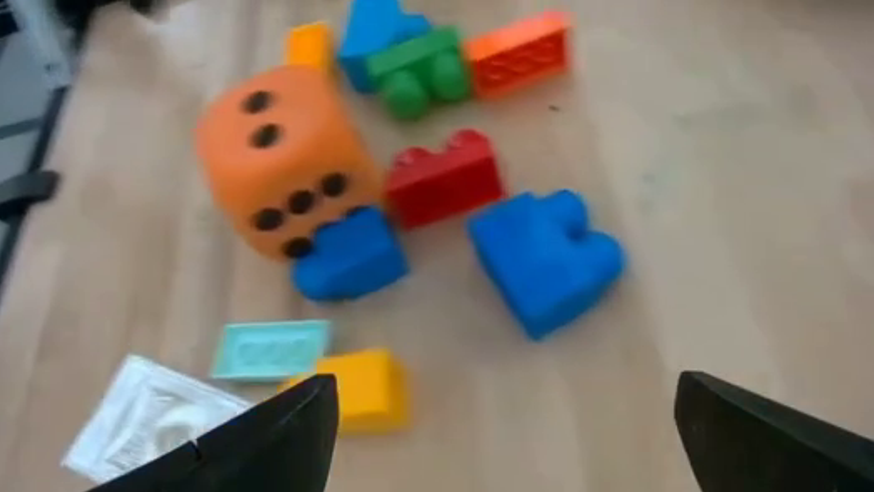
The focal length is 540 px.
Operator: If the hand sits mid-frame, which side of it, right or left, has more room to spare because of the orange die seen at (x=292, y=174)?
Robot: right
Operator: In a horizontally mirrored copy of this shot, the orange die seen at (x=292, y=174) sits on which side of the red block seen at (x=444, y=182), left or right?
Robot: right
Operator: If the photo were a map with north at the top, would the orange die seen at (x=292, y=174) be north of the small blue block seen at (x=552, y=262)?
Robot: yes
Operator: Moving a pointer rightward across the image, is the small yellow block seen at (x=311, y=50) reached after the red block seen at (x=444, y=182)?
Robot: no
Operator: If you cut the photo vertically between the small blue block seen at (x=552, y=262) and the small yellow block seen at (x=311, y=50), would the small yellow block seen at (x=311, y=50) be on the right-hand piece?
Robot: no
